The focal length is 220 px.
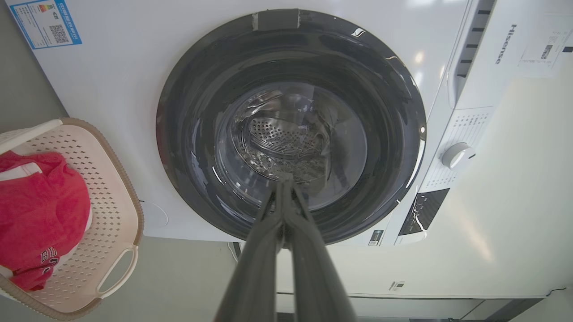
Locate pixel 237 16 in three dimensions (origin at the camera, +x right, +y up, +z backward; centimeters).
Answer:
(-6.9, 19.9, -31.0)

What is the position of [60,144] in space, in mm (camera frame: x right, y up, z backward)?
(-408, 17, -378)

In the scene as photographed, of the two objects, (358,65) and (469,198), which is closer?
(358,65)

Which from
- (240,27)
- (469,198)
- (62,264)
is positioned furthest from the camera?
(469,198)

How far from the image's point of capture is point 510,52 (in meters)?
0.311

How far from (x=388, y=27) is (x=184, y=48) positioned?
1.020 feet

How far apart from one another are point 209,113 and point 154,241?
583 millimetres

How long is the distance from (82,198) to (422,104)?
65.8cm

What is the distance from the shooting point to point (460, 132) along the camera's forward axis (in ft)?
1.287

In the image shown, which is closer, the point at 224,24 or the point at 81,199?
the point at 224,24

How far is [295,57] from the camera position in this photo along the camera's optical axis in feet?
1.063

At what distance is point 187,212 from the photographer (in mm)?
563

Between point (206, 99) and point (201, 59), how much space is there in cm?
6.6

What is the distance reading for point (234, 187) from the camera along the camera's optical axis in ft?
1.606

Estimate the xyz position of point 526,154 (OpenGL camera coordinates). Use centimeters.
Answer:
(60.1, -0.2, -50.9)

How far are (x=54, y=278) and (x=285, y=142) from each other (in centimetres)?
51.3

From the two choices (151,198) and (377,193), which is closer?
(377,193)

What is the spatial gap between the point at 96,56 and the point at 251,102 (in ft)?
0.896

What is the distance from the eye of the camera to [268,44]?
30.8 cm

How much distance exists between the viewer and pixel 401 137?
0.382 m

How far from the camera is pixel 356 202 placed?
0.470 metres

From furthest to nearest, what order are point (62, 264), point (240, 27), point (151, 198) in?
point (151, 198) > point (62, 264) > point (240, 27)

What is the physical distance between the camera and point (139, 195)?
1.784ft
